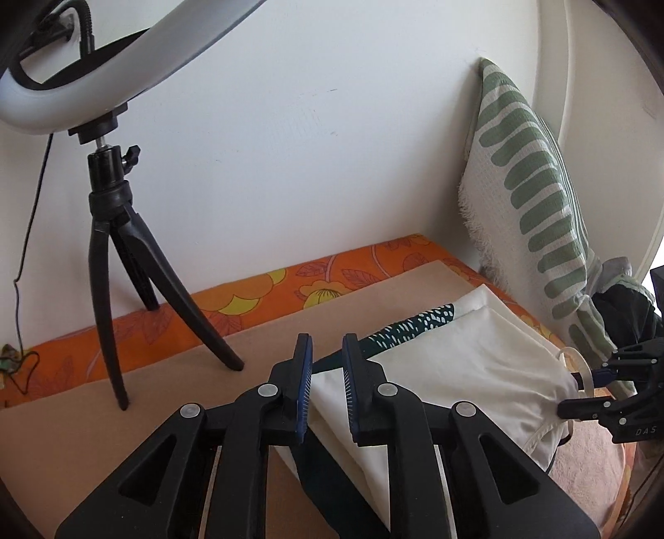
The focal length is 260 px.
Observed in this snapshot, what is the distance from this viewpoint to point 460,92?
333 mm

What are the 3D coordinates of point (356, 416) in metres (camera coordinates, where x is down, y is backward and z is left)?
(0.045, -0.071, -0.009)

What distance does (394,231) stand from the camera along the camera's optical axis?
0.45 m

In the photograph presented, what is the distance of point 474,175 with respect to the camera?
15.75 inches

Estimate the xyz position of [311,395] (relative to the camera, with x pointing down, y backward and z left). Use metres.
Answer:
(0.071, -0.137, 0.009)

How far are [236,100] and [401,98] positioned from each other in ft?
0.76

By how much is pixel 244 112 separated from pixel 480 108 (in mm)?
430

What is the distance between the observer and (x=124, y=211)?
120 millimetres

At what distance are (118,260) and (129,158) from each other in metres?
0.14

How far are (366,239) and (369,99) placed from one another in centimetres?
22.5

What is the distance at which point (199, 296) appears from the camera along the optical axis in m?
0.29

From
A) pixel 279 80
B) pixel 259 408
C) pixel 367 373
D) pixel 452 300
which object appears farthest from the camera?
pixel 452 300

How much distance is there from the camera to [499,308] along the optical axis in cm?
23.9

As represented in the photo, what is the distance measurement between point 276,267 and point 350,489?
0.29m

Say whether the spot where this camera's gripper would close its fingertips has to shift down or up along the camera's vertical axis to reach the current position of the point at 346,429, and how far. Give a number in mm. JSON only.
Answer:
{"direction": "down", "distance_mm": 45}

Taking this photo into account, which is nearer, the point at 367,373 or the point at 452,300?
the point at 367,373

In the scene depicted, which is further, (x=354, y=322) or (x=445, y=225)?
(x=445, y=225)

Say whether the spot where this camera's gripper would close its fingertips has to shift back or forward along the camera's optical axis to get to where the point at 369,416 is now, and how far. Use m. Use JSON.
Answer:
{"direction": "back", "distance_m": 0.060}

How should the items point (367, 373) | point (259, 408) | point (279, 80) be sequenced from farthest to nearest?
point (279, 80) → point (367, 373) → point (259, 408)

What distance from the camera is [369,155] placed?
12.73 inches

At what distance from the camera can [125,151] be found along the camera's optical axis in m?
0.16

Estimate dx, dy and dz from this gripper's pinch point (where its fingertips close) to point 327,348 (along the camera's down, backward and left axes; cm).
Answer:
(3.9, -11.7, 0.0)

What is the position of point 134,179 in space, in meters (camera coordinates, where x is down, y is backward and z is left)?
(-0.091, -0.178, 0.183)

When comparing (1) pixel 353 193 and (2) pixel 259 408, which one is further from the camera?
(1) pixel 353 193

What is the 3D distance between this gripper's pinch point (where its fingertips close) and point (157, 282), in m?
0.12

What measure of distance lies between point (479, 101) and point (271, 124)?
42.6 centimetres

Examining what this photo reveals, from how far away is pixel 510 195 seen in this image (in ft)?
1.20
